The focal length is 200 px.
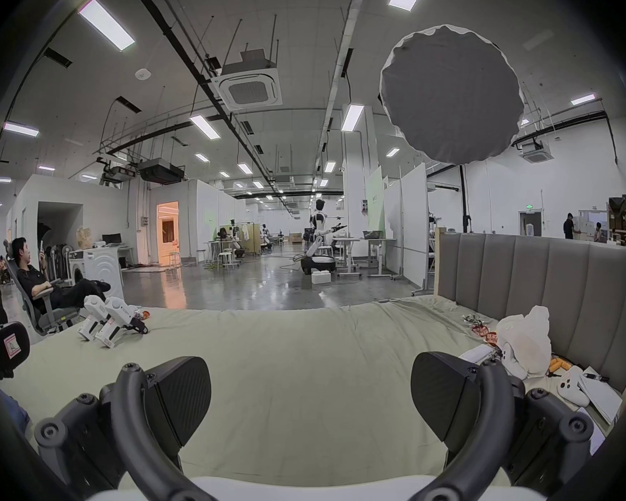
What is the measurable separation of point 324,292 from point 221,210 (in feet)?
19.270

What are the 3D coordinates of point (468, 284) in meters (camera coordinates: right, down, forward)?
(0.713, 0.149, 0.754)

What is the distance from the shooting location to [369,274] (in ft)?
12.844

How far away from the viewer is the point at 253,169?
752.5cm

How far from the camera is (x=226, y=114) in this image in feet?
11.998

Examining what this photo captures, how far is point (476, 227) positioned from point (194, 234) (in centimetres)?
1011.6

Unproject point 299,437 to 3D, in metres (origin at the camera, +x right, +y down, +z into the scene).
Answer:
(-0.025, 0.341, 0.267)

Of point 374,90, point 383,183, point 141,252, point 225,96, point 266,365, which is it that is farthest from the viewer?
point 141,252

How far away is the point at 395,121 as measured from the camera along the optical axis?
957 mm

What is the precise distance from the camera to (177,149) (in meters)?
5.748

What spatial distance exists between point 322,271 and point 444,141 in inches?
116.29

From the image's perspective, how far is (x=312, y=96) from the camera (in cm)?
486.5

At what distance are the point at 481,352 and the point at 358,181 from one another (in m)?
5.978

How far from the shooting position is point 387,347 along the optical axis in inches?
22.48

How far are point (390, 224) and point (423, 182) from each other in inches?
58.37

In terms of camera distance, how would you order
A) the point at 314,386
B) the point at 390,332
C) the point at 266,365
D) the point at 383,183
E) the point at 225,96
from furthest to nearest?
the point at 383,183, the point at 225,96, the point at 390,332, the point at 266,365, the point at 314,386

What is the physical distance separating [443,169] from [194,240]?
9.906 meters

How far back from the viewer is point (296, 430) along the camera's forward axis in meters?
0.287

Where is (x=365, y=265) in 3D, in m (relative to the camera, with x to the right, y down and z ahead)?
(1.264, 0.357, 4.839)

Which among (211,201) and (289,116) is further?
(211,201)

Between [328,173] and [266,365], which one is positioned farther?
[328,173]

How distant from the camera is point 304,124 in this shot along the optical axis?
243.32 inches

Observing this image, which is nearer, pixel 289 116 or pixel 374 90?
pixel 374 90
